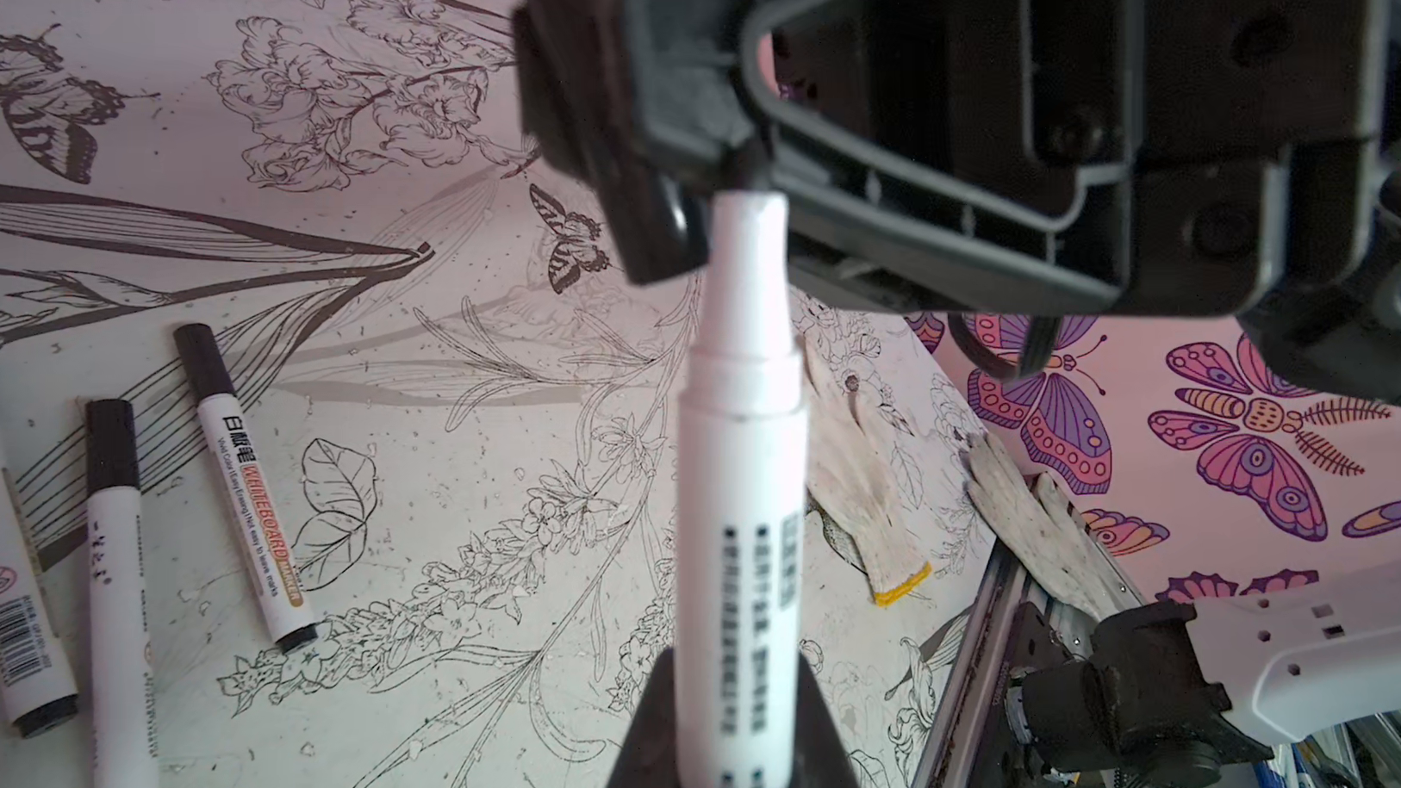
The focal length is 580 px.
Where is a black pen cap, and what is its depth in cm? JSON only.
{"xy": [196, 339], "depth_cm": 25.0}
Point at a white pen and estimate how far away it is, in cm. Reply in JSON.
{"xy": [121, 652], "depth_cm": 19.3}
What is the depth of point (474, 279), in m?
0.361
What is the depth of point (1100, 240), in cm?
8.7
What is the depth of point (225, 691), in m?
0.211
